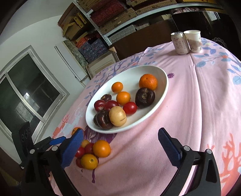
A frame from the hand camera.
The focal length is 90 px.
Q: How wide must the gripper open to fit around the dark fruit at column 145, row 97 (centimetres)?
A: About 4.2 cm.
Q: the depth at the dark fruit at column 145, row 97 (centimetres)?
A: Roughly 19.0 cm.
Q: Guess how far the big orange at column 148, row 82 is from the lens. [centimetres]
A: Looks like 20.2 cm.
